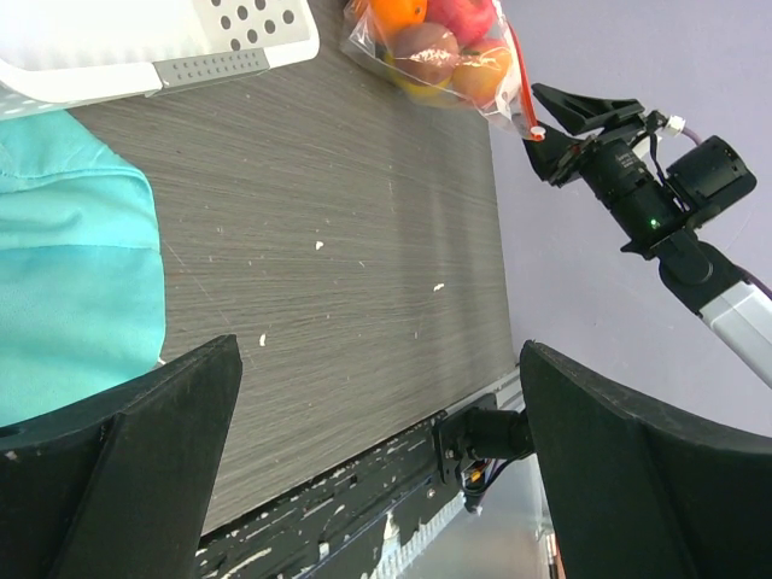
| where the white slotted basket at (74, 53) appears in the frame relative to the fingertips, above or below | above |
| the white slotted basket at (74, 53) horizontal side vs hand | left |
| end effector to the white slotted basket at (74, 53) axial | 18 cm |
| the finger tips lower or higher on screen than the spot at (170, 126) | lower |
